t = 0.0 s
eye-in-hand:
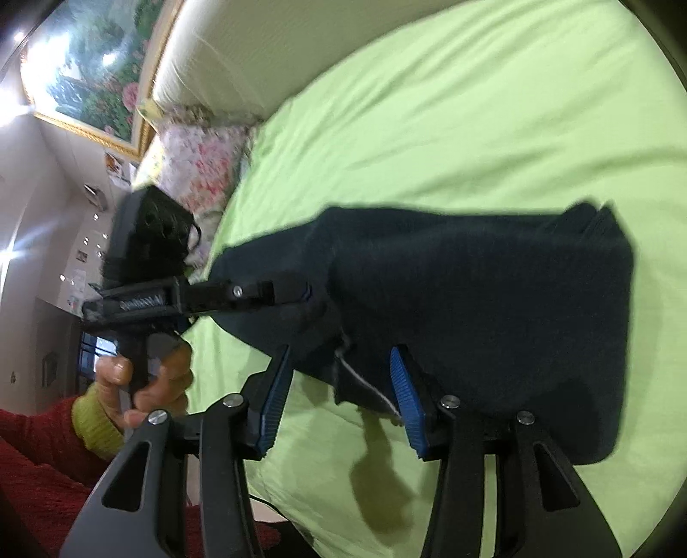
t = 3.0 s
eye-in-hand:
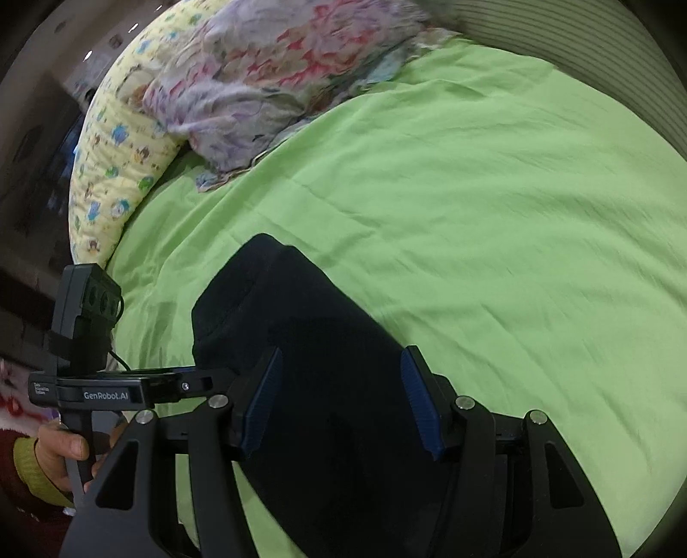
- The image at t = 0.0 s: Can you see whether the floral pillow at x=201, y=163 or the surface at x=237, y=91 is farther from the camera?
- The floral pillow at x=201, y=163.
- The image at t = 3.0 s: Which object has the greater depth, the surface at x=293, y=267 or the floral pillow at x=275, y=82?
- The floral pillow at x=275, y=82.
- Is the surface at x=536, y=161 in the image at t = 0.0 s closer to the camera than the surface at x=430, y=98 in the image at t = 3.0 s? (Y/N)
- Y.
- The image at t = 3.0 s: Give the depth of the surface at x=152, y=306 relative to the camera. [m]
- ~0.24 m.
